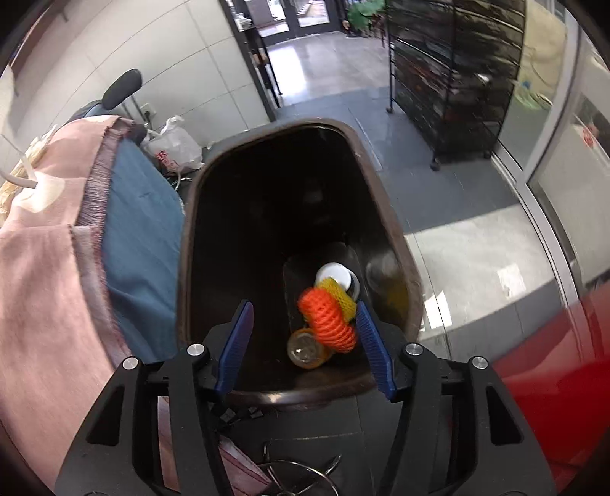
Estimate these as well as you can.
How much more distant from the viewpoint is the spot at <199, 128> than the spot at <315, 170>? around 32.6 inches
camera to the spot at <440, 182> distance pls around 31.7 inches
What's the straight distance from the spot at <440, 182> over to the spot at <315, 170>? around 28.4 inches
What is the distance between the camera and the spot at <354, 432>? around 20.2 inches
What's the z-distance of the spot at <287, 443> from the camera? around 20.9 inches
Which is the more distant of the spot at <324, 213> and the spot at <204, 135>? the spot at <204, 135>
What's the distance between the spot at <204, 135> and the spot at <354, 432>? around 63.0 inches
